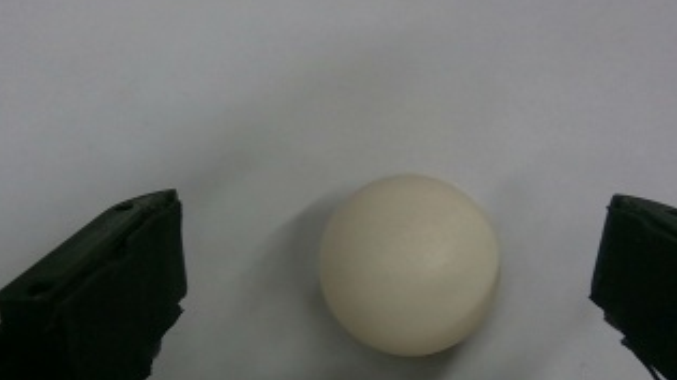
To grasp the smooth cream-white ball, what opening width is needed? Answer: ~3.7 centimeters.
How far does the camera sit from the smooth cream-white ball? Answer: ~9.0 centimeters.
